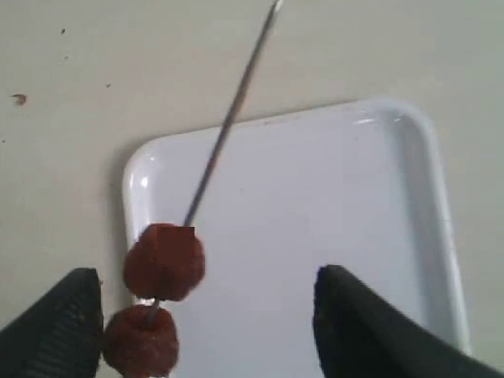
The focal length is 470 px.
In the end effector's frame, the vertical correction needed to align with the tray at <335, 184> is 3.8 cm down.
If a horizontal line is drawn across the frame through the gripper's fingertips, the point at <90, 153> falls above it.
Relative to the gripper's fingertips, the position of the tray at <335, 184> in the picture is higher.
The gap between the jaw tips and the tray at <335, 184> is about 19.4 cm.
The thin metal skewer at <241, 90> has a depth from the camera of 31.1 cm.
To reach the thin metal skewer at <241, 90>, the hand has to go right.
